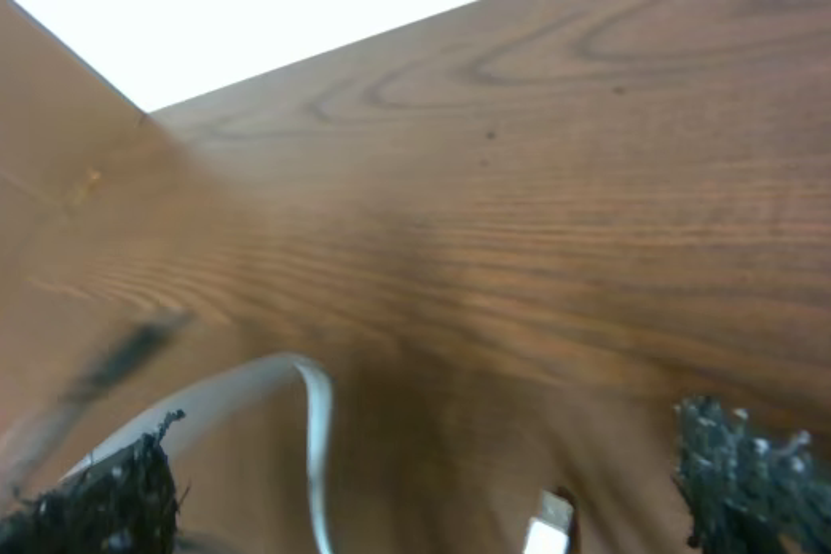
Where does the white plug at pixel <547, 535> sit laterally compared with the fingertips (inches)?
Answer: right: 2.1
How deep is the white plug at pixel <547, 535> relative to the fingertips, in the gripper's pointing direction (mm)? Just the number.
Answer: 72
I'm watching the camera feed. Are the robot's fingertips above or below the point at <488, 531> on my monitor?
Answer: above
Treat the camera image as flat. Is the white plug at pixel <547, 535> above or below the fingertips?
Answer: below
